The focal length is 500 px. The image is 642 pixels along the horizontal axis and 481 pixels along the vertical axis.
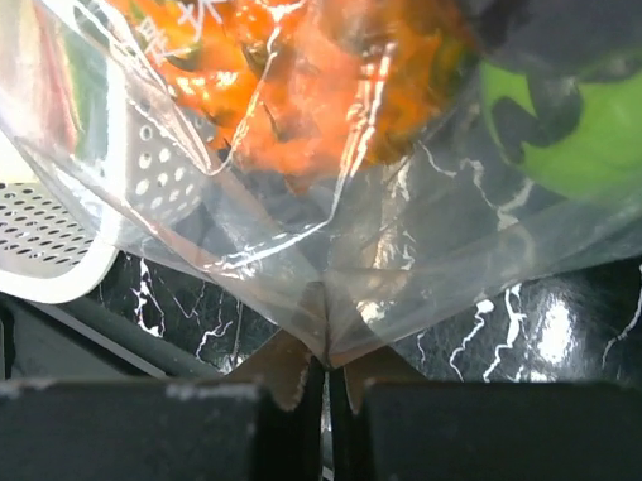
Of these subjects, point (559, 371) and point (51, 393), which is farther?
point (559, 371)

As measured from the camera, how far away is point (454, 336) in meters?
0.227

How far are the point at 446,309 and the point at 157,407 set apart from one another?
0.196 meters

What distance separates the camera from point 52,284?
0.748ft

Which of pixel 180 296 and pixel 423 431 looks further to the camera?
pixel 180 296

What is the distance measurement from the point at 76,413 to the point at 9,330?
0.470m

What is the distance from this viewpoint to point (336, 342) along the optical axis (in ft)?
0.323

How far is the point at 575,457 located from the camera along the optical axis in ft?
0.102

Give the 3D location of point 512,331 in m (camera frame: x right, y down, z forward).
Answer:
(0.083, 0.039, 0.212)

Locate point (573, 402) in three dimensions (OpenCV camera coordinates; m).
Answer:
(0.017, 0.011, 0.033)

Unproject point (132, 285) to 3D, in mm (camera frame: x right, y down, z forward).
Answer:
(-128, 31, 338)

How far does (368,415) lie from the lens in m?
0.035

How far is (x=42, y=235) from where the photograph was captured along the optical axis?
0.291 meters

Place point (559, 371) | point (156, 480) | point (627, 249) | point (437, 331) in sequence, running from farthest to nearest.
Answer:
1. point (437, 331)
2. point (559, 371)
3. point (627, 249)
4. point (156, 480)

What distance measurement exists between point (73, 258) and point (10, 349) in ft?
0.794

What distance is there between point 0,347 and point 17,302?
0.144 ft

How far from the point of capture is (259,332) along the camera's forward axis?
28.7 centimetres

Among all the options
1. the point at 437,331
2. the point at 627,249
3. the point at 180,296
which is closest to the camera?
the point at 627,249

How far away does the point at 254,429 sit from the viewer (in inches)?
1.42

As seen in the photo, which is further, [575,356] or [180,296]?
[180,296]

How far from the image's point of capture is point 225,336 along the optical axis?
30.2cm

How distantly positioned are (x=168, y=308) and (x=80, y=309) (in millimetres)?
98

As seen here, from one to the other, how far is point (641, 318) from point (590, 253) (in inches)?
1.24
